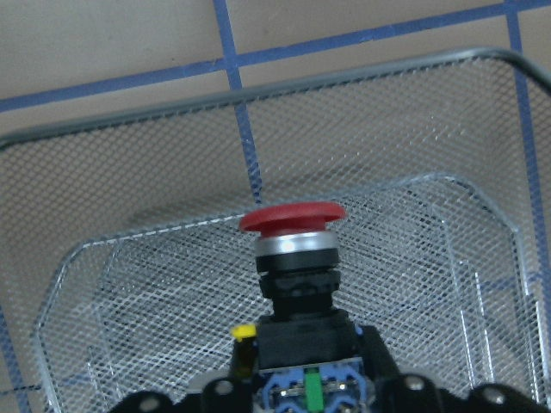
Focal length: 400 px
### Sanity check: how long is the button located at (293, 225) really, in cm? Round it. Don't use digits.
Four centimetres.

### depth from camera for the button located at (293, 225)
(in cm) Round it. Don't use digits.
Sixteen centimetres.

